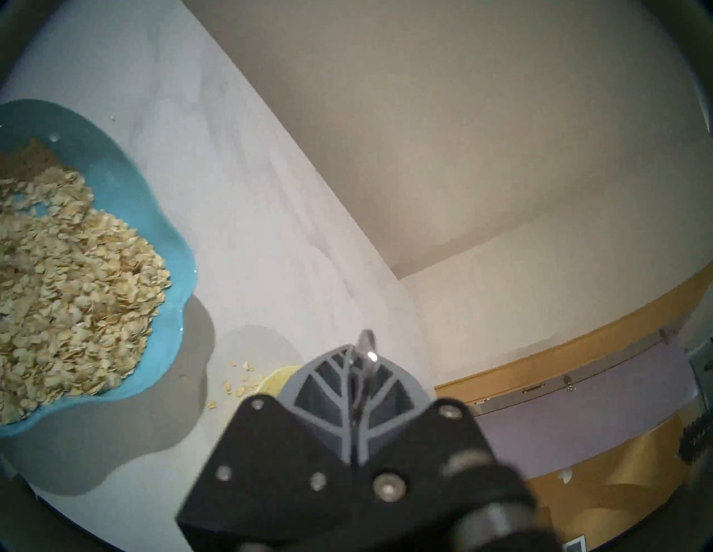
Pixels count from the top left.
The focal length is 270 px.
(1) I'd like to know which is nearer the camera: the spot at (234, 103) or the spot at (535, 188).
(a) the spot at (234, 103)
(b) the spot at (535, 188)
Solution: a
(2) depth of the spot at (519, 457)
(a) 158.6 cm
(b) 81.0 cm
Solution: a
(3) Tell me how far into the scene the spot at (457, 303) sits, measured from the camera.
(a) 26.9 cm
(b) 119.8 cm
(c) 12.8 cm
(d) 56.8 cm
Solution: b
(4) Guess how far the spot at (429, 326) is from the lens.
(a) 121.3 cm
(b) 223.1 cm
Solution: a
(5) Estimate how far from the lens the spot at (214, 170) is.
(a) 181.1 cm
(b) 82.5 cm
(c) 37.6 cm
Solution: c
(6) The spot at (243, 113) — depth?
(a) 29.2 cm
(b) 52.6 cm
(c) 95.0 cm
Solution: b
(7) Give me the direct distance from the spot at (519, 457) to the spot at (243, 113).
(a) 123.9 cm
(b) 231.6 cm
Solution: b
